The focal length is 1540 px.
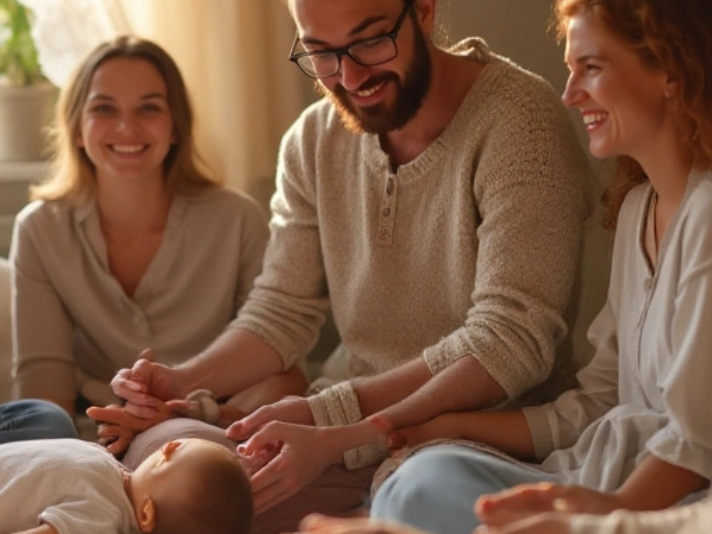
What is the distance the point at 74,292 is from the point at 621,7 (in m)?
1.33

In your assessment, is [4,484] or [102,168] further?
[102,168]

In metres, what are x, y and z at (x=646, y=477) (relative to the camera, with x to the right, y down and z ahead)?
(0.34, 0.25, 1.88)

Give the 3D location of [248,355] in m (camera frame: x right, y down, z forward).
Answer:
(-0.19, 0.16, 2.70)

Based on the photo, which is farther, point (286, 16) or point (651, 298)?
point (286, 16)

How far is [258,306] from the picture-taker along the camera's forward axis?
273 cm

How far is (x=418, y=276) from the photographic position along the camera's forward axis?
99.2 inches

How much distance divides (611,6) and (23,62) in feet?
6.10

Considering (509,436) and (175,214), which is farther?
(175,214)

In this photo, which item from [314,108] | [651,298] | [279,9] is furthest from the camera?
[279,9]

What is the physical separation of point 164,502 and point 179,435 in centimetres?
29

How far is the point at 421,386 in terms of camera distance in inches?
92.9

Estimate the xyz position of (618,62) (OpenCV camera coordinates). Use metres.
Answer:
(0.34, -0.27, 2.06)

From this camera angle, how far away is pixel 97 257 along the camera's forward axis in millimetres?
2987

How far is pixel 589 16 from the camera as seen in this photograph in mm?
2087

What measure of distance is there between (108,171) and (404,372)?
0.90 meters

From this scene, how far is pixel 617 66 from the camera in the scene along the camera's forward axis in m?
2.06

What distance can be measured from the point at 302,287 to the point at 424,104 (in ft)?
1.37

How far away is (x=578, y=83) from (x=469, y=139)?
1.18ft

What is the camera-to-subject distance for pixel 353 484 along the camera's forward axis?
2.45 metres

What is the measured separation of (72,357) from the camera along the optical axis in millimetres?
3001

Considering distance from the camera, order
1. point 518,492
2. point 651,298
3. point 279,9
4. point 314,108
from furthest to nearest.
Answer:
point 279,9 → point 314,108 → point 651,298 → point 518,492

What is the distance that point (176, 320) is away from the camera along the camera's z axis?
3028 millimetres
